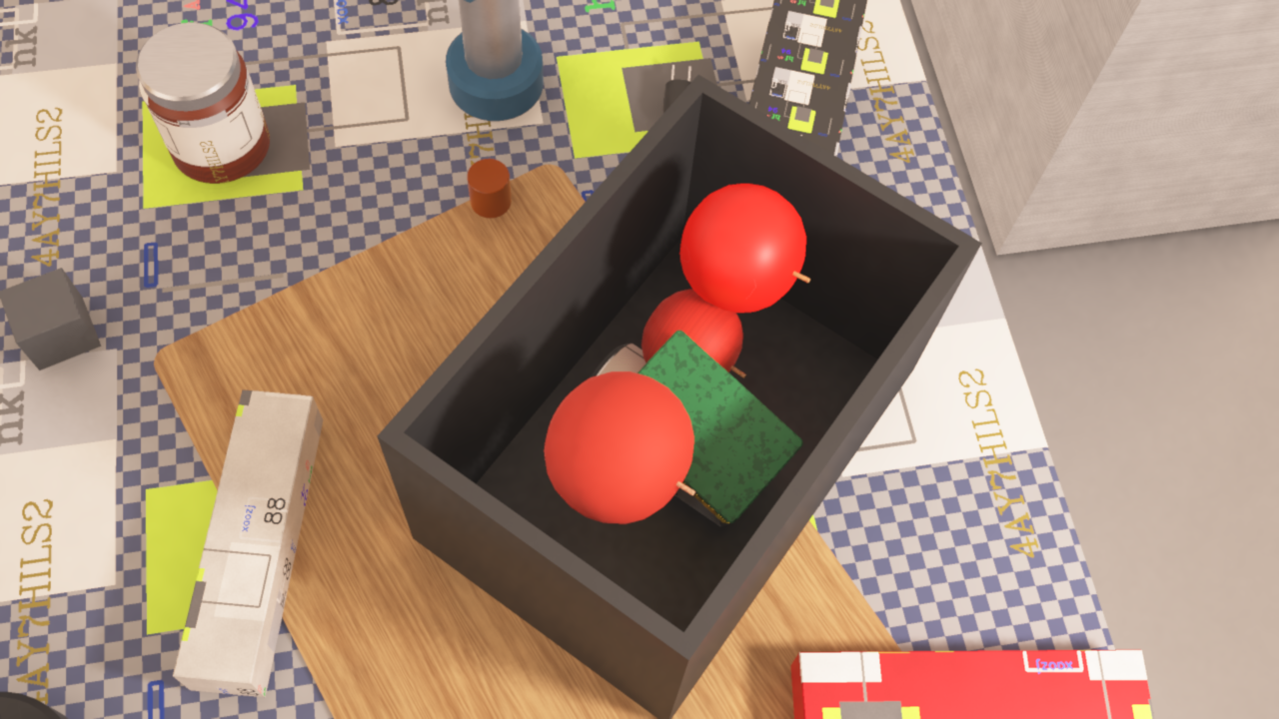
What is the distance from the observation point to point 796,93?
92.9 centimetres

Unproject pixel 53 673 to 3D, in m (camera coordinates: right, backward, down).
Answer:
(-0.357, -0.793, 0.191)

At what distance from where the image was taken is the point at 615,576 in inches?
32.68

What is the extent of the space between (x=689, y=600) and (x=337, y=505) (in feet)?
0.775

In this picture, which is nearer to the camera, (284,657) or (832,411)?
(284,657)

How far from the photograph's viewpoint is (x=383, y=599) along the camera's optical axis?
0.820 metres

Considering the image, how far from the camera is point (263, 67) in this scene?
1.001 m

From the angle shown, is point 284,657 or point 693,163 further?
point 693,163

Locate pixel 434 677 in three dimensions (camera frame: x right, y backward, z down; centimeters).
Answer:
(-12.6, -80.0, 19.5)

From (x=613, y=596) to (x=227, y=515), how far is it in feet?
0.919

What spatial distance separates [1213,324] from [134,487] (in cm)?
153.1

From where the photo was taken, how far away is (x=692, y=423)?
0.744 metres

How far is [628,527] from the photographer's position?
845 millimetres

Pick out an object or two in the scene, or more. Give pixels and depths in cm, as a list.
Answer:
- cylinder [489, 188]: 91.9 cm
- cube [49, 319]: 85.2 cm

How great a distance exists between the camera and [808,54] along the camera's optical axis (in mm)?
945

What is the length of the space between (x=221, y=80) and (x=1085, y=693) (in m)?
0.674

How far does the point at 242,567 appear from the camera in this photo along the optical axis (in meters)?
0.784

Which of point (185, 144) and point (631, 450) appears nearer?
point (631, 450)
